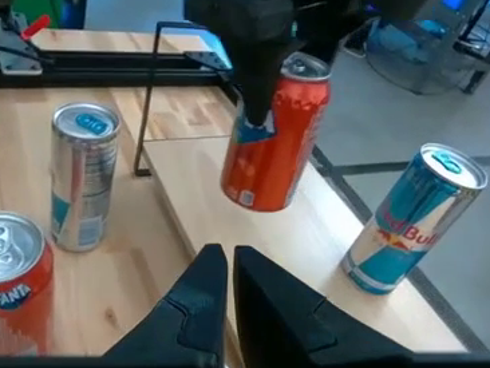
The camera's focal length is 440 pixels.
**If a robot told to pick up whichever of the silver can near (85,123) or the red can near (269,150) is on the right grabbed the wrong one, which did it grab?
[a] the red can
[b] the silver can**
b

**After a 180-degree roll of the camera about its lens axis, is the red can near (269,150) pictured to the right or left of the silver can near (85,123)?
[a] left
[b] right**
a

